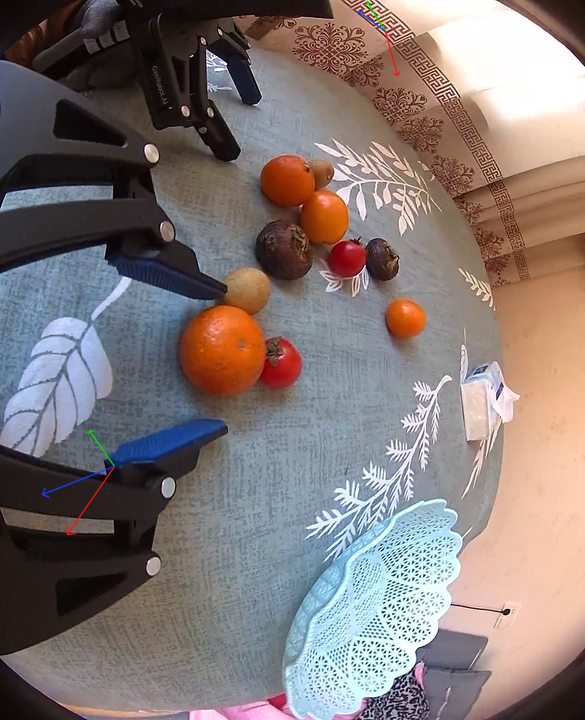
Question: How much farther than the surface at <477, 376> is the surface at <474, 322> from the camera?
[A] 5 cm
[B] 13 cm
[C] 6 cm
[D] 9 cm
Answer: [D]

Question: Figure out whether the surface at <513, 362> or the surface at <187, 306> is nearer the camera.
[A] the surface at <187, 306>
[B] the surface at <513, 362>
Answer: [A]

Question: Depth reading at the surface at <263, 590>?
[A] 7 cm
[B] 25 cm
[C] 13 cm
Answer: [C]

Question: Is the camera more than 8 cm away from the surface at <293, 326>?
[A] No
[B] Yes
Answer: [B]

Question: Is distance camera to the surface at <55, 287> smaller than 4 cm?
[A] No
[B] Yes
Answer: [A]

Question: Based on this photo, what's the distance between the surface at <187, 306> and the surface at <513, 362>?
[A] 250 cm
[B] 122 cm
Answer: [B]

